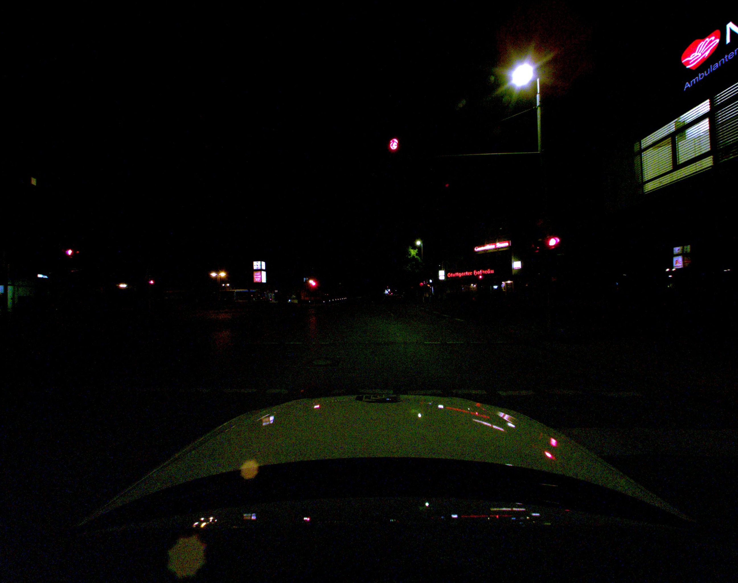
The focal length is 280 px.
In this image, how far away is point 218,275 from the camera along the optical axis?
95.6 feet

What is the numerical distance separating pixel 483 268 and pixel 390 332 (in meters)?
29.2

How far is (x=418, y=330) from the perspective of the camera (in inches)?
433

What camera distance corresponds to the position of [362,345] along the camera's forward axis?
783cm

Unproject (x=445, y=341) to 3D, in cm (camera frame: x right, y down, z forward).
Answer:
(217, 155, 845)

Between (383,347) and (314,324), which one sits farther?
(314,324)

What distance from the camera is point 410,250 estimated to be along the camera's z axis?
38.0m

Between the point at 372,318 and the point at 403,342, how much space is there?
792 cm

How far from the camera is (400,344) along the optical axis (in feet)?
26.3

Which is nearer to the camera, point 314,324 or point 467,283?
point 314,324

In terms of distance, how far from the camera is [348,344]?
8074 mm

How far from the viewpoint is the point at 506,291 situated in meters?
37.0

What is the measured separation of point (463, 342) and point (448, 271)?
3342 cm

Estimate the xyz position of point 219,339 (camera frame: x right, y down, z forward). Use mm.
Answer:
(-5435, 1719, 9713)

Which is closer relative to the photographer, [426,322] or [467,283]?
[426,322]

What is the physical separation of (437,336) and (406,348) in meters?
2.51

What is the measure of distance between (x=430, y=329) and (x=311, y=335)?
4.70 meters

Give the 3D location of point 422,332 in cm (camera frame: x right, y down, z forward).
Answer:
(180, 158, 1027)

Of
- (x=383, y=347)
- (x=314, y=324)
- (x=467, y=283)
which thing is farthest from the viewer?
(x=467, y=283)

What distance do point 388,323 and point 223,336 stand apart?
7138mm

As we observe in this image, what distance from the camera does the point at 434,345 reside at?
25.7 feet

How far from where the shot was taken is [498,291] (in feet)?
120

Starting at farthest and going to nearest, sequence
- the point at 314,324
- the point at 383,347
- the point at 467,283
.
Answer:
1. the point at 467,283
2. the point at 314,324
3. the point at 383,347
